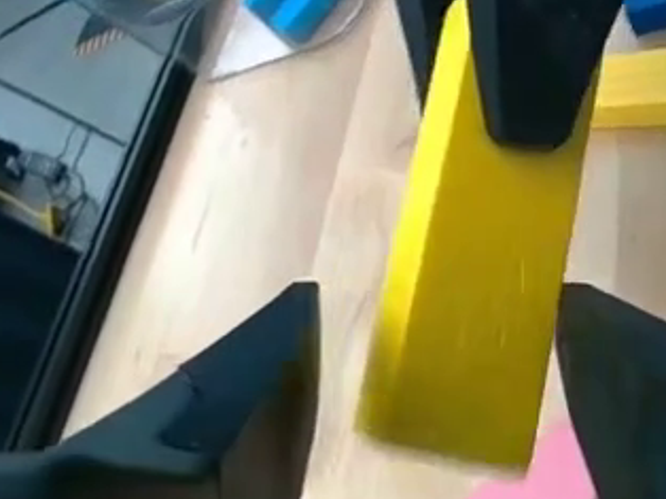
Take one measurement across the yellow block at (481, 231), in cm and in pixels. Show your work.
Actual size: about 2.6 cm
Endpoints: (402, 215), (566, 249)
Size in the image = sqrt((566 - 402)^2 + (249 - 215)^2) = 167 px
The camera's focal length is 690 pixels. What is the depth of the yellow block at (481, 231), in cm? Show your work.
Depth = focal length * actual size / size in the image = 690 * 2.6 / 167 = 10.7 cm
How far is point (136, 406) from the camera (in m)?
0.067
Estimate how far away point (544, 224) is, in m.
0.106
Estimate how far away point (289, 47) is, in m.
0.422
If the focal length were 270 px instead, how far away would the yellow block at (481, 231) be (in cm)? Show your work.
Depth = focal length * actual size / size in the image = 270 * 2.6 / 167 = 4.2 cm
